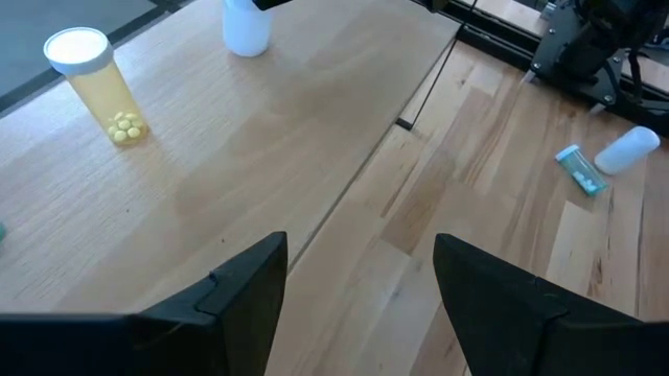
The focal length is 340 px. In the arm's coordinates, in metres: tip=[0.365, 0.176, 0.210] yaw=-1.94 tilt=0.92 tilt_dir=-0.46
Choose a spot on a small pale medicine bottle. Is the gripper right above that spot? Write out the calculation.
Small pale medicine bottle: pixel (77, 47)
Spot straight below the gripper: (321, 347)
Error right in the image ≈ -0.130 m
Error up in the image ≈ 0.098 m
Image right, in the arm's axes = (cos(yaw), sin(yaw)) = (cos(-1.94), sin(-1.94)) = (-0.361, -0.933)
Image up, in the arm's axes = (-sin(yaw), cos(yaw)) = (0.933, -0.361)
Move = error right × image right + error up × image up = -0.130 × (-0.361, -0.933) + 0.098 × (0.933, -0.361) = (0.138, 0.086) m
New position = tip + move = (0.365, 0.176) + (0.138, 0.086) = (0.503, 0.262) m
Length of the move = √(0.138² + 0.086²) = 0.163 m
Lined up (within 0.02 m)? 0.163 ≥ 0.02, so no
